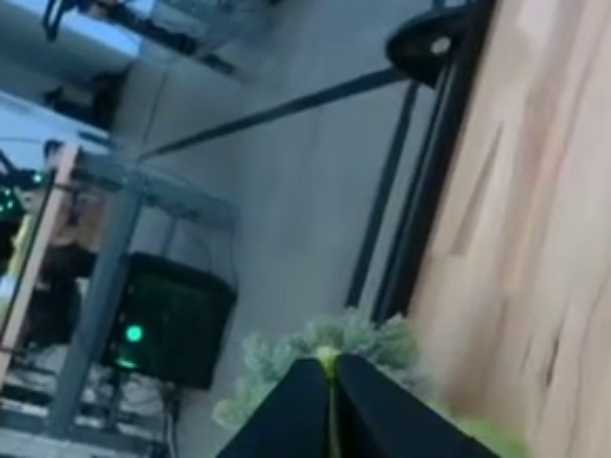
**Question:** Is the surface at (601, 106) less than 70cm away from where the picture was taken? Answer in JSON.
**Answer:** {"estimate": true}

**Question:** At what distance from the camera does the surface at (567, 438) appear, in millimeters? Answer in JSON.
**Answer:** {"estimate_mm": 379}

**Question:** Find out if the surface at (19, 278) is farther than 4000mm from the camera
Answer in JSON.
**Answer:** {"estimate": false}

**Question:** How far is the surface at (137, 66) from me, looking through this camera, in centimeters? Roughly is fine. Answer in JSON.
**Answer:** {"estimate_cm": 420}

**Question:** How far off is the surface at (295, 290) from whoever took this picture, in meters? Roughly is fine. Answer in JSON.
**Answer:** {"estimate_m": 2.34}

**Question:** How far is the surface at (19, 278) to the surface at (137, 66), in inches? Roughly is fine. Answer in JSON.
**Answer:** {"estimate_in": 78}

